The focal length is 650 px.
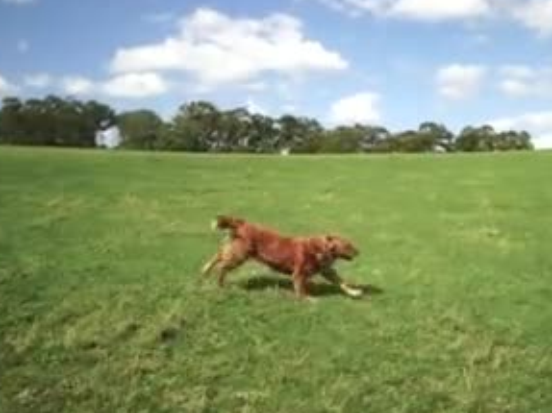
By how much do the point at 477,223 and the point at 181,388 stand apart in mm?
15515

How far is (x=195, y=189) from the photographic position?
30581mm

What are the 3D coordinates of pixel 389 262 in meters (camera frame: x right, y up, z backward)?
(3.09, -1.51, -17.35)

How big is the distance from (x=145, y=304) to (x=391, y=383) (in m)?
5.44

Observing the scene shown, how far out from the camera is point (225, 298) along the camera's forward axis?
13.6m

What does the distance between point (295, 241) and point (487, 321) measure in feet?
14.1

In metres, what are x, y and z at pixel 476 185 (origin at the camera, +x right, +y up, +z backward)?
(10.59, 1.11, -33.27)

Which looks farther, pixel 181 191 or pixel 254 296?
pixel 181 191

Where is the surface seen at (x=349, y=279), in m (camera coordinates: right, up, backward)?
(1.80, -1.77, -15.66)

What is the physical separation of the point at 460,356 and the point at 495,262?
6.76 metres

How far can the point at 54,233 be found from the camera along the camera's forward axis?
19923 mm

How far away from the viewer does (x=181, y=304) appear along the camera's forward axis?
13.1 m

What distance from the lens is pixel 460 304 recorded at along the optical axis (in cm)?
1351

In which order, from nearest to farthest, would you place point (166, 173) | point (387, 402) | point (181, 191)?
1. point (387, 402)
2. point (181, 191)
3. point (166, 173)

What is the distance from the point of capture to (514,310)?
1316 centimetres

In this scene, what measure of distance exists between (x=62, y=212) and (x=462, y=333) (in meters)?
16.0

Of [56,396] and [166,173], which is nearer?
[56,396]

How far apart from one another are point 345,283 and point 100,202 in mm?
14142

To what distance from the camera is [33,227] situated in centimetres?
2062

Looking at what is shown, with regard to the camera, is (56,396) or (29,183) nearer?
(56,396)

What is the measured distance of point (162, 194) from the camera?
93.6ft

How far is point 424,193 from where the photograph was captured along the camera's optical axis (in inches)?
1216

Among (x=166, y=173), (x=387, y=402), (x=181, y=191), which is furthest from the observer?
(x=166, y=173)
